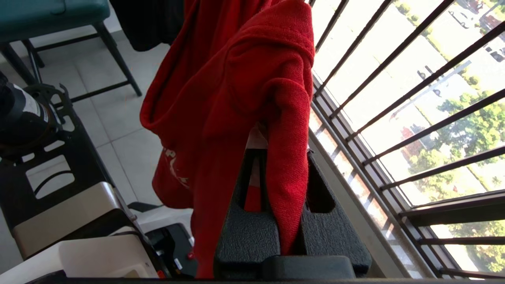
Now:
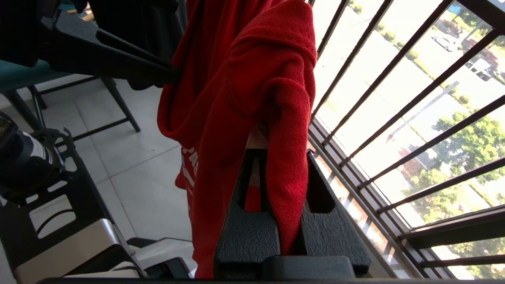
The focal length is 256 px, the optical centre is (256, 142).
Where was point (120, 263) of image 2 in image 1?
[121, 227]
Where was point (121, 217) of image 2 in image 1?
[122, 181]
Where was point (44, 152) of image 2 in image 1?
[39, 108]
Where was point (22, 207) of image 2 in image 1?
[18, 166]
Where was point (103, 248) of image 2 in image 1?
[103, 212]
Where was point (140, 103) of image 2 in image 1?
[142, 65]
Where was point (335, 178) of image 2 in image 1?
[340, 153]
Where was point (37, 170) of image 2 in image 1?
[31, 128]
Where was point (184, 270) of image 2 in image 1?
[185, 235]
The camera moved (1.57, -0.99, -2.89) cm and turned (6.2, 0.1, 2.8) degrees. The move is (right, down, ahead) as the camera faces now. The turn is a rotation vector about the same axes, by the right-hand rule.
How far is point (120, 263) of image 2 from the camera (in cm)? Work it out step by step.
Match in image 1: (121, 227)
Lens distortion: small
Without the rotation = (121, 227) rotated by (-6.2, -0.1, -2.8) degrees = (120, 266)
Shift in y = 266 - 263 = 3 px, too small to triangulate
Estimated depth ≈ 42.4 cm
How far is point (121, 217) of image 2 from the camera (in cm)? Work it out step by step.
Match in image 1: (122, 181)
Lens distortion: small
Without the rotation = (122, 181) rotated by (-6.2, -0.1, -2.8) degrees = (121, 217)
Shift in x = 121 - 121 = 0 px, too small to triangulate
Estimated depth ≈ 122.2 cm
